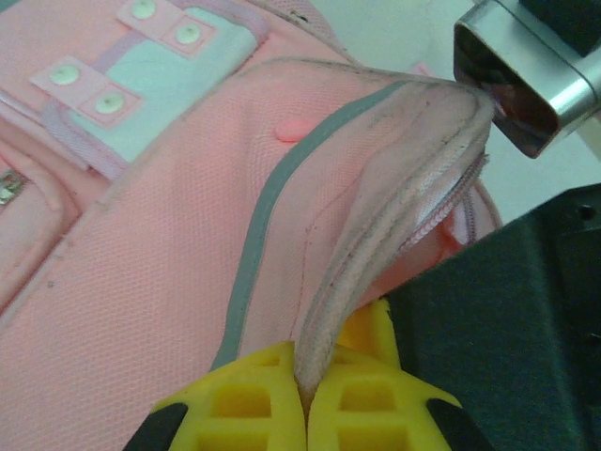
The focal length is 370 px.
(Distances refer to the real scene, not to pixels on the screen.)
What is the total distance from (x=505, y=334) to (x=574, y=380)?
0.013 meters

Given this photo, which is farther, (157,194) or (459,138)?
(157,194)

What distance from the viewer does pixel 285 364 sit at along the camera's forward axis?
78 millimetres

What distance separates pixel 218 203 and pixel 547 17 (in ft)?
0.421

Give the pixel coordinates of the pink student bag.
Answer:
(142,283)

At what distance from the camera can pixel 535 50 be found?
8.8 cm

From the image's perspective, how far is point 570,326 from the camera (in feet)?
0.228

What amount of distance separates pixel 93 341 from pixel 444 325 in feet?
0.429

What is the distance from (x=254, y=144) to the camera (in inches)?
6.63

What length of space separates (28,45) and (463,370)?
1.013 feet

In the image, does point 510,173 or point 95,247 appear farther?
point 510,173

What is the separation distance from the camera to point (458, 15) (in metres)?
0.404

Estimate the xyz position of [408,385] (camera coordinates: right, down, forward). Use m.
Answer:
(0.020, 0.030, 0.068)

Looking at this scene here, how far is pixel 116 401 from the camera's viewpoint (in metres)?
0.134

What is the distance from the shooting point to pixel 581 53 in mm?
82

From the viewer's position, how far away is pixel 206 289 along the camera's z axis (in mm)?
153

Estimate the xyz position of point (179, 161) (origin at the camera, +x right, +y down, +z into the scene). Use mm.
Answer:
(-57, -30, 173)

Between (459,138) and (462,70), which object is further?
(462,70)
